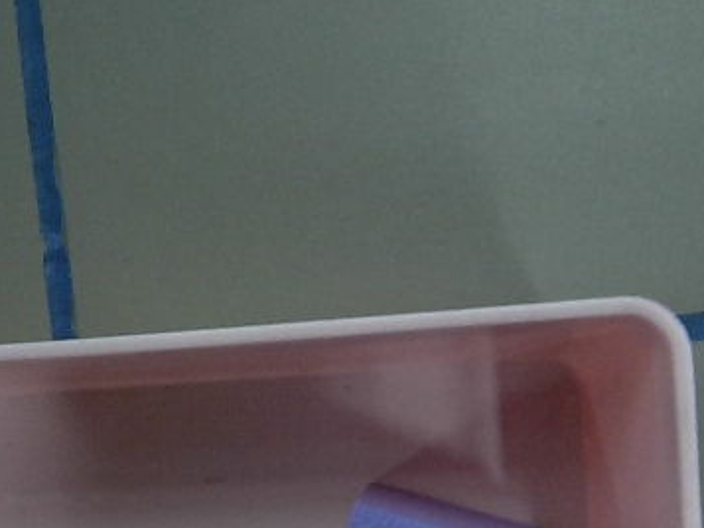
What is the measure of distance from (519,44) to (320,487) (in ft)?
0.570

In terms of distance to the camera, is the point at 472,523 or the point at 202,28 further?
the point at 202,28

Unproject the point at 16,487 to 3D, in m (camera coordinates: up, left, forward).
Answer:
(-0.082, 0.124, 0.329)

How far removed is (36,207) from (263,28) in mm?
108

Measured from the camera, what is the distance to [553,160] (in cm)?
32.8

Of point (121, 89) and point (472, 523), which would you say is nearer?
point (472, 523)

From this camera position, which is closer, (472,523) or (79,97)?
(472,523)

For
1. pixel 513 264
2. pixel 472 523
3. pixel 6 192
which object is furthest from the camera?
pixel 6 192

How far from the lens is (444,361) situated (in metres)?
0.319

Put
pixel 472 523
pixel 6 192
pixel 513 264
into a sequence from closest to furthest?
1. pixel 472 523
2. pixel 513 264
3. pixel 6 192

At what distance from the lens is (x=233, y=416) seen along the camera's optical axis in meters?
0.325

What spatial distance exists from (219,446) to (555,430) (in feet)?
0.390

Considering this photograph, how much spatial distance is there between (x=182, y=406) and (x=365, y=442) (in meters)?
0.068

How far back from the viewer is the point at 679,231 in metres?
0.320

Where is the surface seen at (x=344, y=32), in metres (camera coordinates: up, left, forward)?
(0.084, 0.003, 0.341)

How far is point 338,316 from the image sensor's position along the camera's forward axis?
0.328m

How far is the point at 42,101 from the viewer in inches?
13.76

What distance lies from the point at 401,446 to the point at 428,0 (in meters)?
0.161

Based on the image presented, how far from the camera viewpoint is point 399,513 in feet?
0.865

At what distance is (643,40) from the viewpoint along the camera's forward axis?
330mm

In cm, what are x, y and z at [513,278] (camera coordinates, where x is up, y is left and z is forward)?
(-0.5, -5.7, 32.3)

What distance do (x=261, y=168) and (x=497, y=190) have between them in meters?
0.086

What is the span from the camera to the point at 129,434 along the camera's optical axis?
32.8 cm
